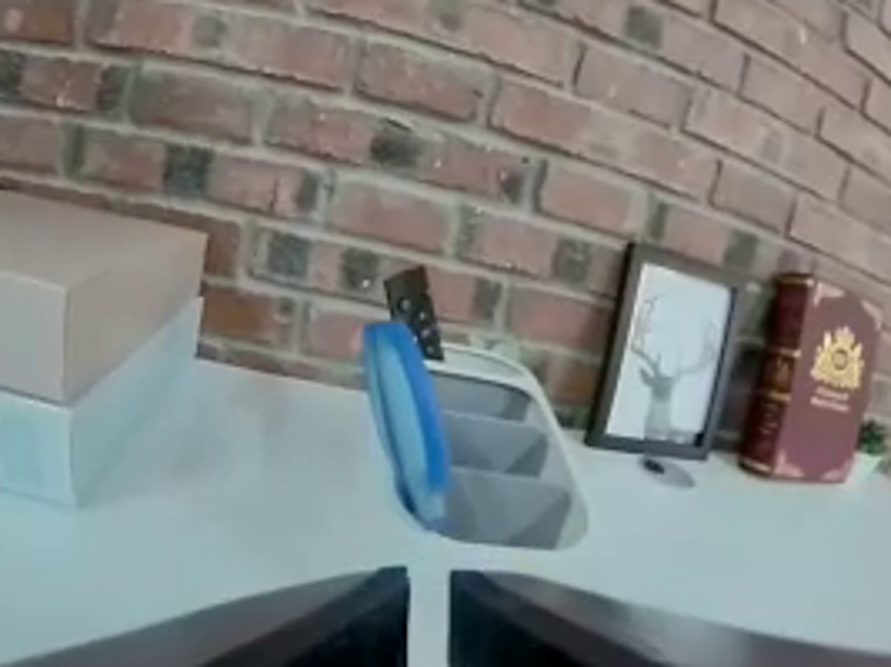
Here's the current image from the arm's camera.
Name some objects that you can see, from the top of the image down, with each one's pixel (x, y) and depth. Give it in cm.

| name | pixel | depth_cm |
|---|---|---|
| black remote control | [408, 295] | 29.5 |
| dark red book | [812, 391] | 47.6 |
| grey compartment tray | [512, 485] | 21.7 |

